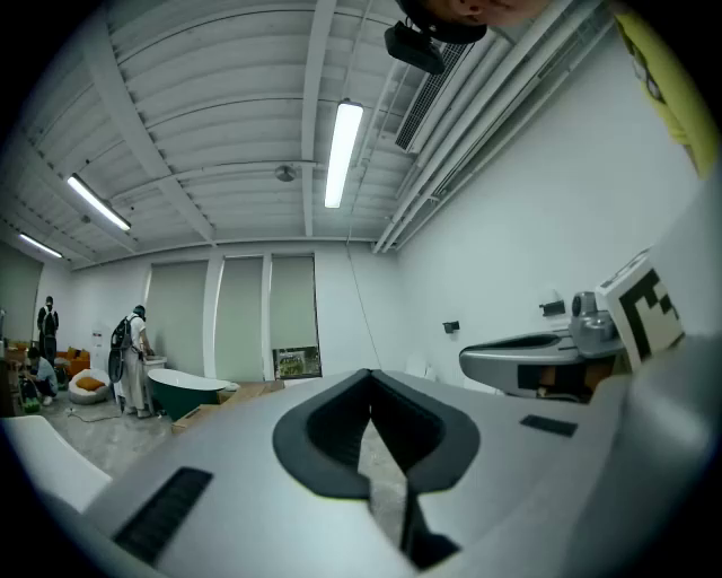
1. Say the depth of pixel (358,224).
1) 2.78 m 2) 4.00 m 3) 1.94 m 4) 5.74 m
1
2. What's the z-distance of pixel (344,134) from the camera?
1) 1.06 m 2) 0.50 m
1
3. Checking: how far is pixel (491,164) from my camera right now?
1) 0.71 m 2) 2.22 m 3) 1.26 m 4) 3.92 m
3
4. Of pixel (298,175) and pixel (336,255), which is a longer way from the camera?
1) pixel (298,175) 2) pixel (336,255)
2
